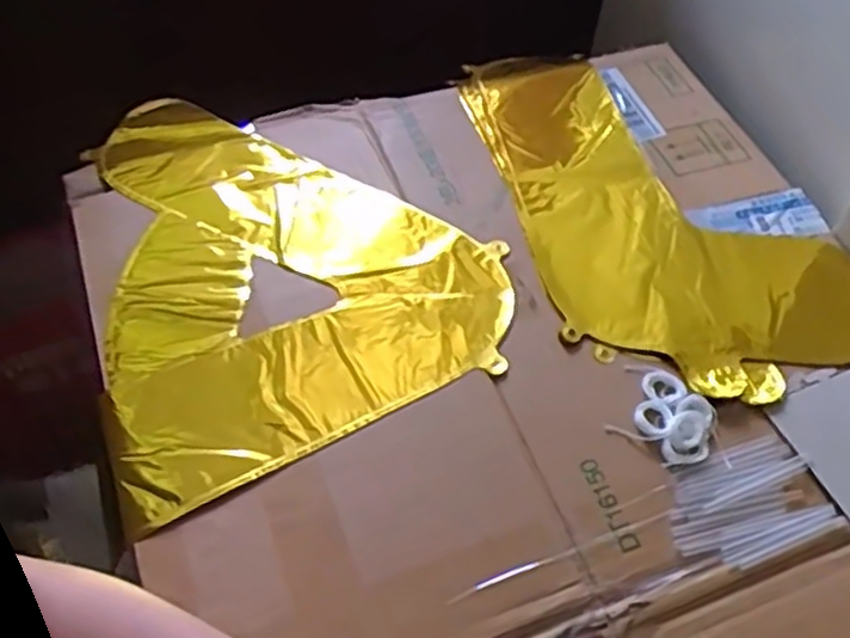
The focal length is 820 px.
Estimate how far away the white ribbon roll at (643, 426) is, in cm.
55.3
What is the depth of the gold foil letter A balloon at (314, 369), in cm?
62.9
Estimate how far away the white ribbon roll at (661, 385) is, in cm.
57.0
